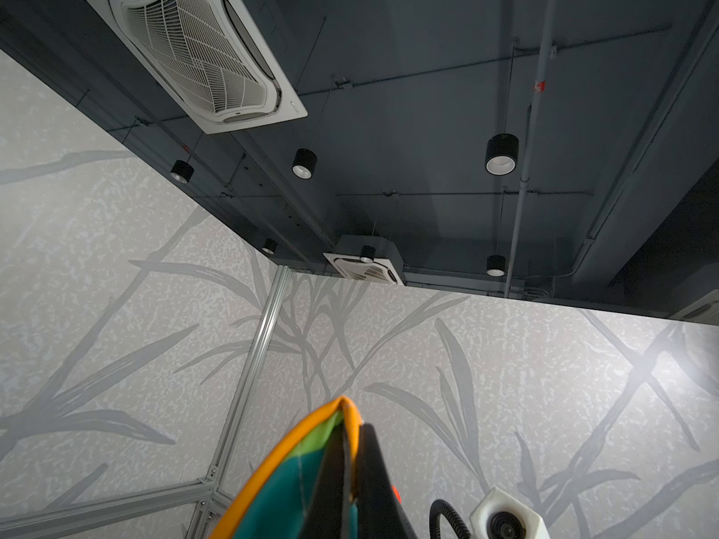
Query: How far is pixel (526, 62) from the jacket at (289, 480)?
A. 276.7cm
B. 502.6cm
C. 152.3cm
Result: A. 276.7cm
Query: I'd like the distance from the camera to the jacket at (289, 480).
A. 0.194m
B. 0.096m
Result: B. 0.096m
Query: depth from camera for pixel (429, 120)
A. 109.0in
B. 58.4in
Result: A. 109.0in
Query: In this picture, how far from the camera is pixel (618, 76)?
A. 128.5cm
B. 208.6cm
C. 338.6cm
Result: B. 208.6cm
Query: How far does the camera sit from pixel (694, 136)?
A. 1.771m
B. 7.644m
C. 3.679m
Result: A. 1.771m
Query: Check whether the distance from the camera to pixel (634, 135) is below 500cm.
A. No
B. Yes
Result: B. Yes
